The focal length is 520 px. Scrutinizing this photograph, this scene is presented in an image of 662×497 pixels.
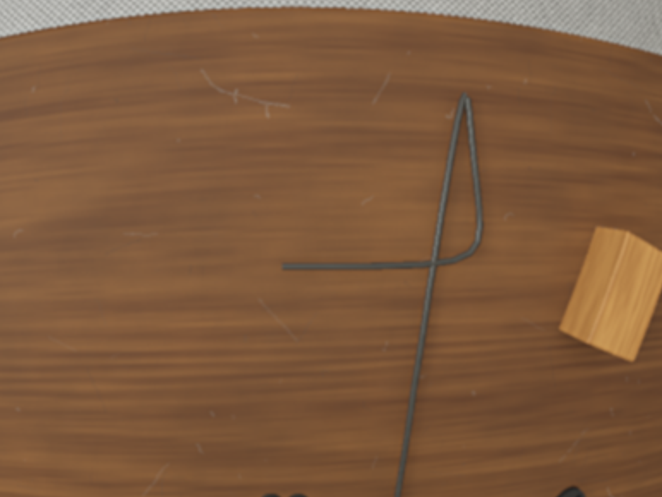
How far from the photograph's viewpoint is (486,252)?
0.780 feet

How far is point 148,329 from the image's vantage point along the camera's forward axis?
0.724 ft

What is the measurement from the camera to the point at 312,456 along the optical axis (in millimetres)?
237

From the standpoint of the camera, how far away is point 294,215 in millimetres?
224

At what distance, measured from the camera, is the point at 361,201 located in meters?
0.227

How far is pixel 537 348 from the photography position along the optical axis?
247 millimetres

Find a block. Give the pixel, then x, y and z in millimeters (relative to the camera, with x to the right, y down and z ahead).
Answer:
[616, 292], at (134, 17, 220)
